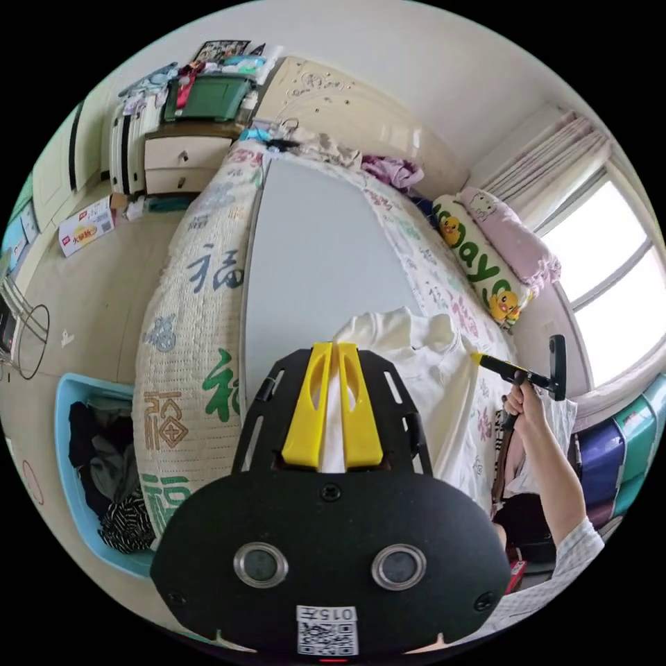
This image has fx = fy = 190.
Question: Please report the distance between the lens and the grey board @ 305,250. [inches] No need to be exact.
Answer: 17 inches

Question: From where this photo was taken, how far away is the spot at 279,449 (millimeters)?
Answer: 63 millimeters

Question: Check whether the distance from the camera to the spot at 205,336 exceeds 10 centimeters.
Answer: yes

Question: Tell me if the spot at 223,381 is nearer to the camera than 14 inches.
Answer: yes

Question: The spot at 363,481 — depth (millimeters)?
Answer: 48 millimeters

